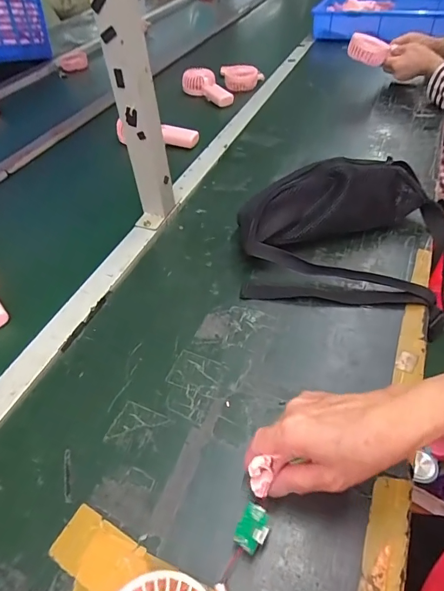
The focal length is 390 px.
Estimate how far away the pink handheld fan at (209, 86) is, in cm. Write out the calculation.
Opposite edges: (182, 77), (234, 97)
Real span ≈ 13.8 cm
Span in pixels = √((234 − 182)² + (97 − 77)²) = 56 px
Distance from the camera = focal length × real span / span in pixels = 390 × 13.8 / 56 = 96.1 cm
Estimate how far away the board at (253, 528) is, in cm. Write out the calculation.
Opposite edges: (264, 508), (243, 550)
Real span ≈ 3.6 cm
Span in pixels = √((264 − 243)² + (550 − 508)²) = 47 px
Distance from the camera = focal length × real span / span in pixels = 390 × 3.6 / 47 = 29.9 cm
